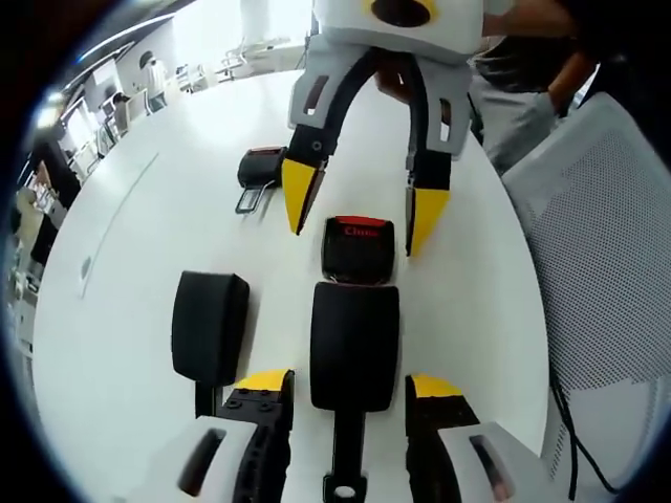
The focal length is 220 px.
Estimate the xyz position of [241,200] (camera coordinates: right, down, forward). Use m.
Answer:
(-0.099, -0.064, 0.188)

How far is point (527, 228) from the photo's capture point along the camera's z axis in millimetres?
195

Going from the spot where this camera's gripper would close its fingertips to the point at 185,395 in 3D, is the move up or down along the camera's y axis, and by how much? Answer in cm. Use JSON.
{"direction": "down", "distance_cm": 3.8}

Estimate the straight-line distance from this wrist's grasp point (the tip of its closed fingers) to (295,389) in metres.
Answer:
0.041

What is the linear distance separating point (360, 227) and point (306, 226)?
0.175 feet

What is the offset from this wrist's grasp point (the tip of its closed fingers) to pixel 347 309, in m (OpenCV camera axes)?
(-0.002, -0.036, 0.001)

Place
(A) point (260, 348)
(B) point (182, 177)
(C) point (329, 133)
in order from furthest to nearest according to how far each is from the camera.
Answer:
1. (B) point (182, 177)
2. (A) point (260, 348)
3. (C) point (329, 133)

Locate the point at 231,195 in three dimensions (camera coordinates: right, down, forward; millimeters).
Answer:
(-116, -74, 195)

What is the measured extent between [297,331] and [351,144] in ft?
0.709

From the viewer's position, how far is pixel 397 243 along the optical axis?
0.175 meters

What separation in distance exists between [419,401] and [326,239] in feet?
0.370

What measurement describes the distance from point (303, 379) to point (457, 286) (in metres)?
0.133

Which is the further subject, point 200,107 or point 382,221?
point 200,107

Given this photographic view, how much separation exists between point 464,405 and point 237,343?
0.436 ft

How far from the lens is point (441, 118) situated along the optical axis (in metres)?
0.100

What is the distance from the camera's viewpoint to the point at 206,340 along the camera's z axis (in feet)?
0.366

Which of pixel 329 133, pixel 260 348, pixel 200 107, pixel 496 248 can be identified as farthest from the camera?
pixel 200 107

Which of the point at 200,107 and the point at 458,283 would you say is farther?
the point at 200,107

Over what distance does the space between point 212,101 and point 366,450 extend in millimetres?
679

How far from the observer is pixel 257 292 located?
15.2cm

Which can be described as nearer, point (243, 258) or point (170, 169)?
point (243, 258)

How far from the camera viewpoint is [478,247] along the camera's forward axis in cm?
17.7

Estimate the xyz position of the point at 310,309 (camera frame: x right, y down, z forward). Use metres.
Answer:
(-0.024, 0.028, 0.149)

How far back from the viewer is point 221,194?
0.643ft

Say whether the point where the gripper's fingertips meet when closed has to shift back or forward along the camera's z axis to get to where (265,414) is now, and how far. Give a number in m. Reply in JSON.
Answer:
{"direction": "back", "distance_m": 0.053}

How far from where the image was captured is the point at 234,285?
0.127 m

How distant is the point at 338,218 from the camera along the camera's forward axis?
15.2 centimetres
